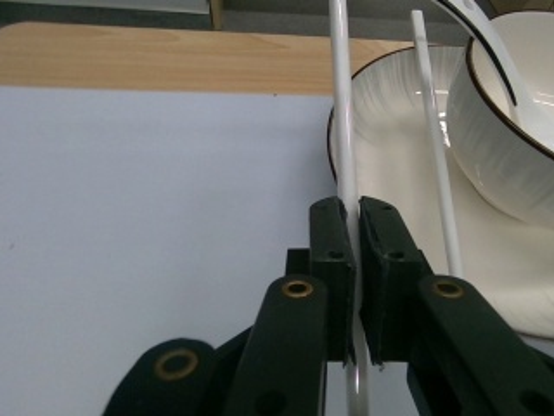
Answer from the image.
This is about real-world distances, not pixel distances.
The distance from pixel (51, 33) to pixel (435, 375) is 342 mm.
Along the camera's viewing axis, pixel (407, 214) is 184 mm out.
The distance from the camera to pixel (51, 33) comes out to 295 mm.
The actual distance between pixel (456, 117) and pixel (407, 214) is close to 52 mm.
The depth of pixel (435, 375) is 67 mm.
